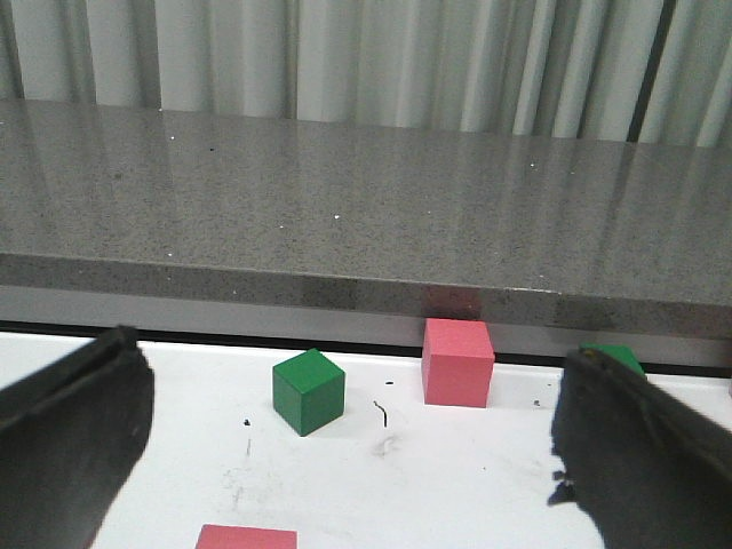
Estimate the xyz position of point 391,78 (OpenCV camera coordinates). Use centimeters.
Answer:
(4.9, -33.4, 110.0)

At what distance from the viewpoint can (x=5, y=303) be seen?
606 mm

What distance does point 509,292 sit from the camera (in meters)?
0.566

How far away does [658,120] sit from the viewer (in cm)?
109.7

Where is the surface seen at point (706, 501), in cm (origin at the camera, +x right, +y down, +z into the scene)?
(4.0, 3.0, 6.6)

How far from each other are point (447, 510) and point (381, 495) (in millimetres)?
53

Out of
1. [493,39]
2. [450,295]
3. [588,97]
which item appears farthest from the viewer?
[588,97]

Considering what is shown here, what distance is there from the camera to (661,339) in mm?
582

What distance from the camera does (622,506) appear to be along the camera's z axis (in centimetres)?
8.2

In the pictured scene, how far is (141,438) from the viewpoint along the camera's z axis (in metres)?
0.094

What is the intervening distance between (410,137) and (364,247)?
1.547 feet

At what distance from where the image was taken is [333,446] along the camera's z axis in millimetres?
491

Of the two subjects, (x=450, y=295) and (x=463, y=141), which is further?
(x=463, y=141)

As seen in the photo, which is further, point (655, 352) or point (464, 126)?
point (464, 126)

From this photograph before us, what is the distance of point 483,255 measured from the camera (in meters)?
0.626

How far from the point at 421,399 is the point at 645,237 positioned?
0.365 metres

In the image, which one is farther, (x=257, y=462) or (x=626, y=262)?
(x=626, y=262)

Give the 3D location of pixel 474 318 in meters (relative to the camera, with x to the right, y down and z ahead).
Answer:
(0.112, 0.072, 0.585)

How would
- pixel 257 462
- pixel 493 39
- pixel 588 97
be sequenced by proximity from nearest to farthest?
pixel 257 462 → pixel 493 39 → pixel 588 97

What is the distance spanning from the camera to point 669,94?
1.070m

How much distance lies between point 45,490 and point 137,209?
66.7 centimetres

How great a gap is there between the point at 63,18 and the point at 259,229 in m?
0.771

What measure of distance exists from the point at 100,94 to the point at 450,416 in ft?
3.187
